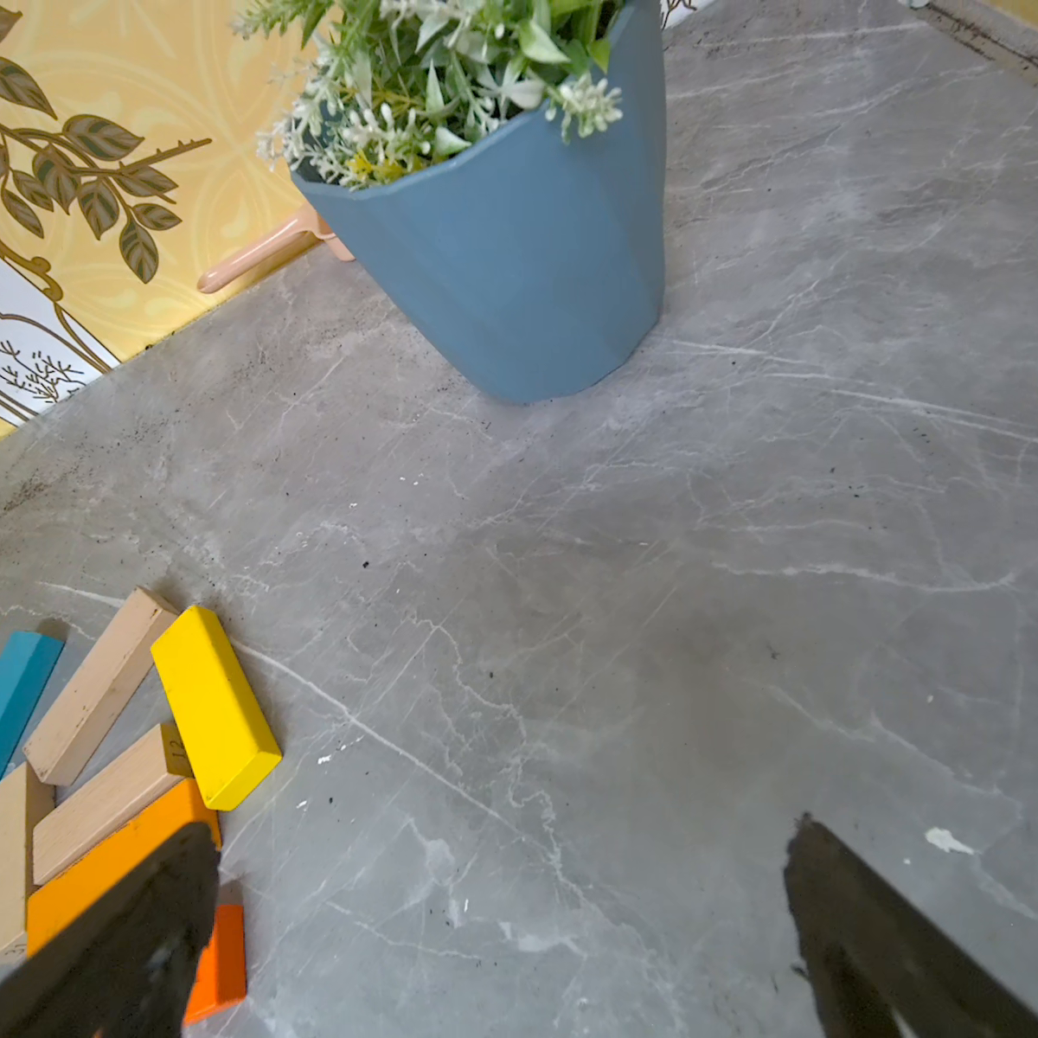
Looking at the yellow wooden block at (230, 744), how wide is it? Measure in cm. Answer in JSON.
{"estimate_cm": 3.7}
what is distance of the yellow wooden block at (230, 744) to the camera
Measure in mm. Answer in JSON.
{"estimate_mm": 246}
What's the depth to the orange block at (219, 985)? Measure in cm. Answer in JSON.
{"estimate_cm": 20.5}
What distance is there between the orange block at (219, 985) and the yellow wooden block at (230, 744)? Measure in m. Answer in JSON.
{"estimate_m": 0.078}
